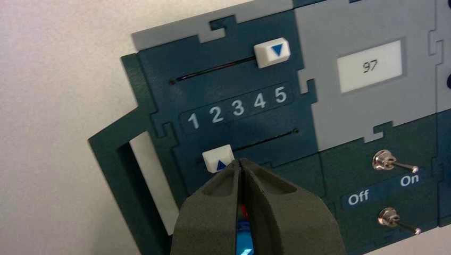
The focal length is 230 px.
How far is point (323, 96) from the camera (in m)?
0.16
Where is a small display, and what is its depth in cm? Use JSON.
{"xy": [370, 66], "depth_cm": 15.7}
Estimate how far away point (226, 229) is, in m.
0.07
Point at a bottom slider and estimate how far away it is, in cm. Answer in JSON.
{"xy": [218, 158], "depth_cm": 14.6}
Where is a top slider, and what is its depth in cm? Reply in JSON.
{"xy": [272, 52], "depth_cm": 12.8}
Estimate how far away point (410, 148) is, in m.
0.18
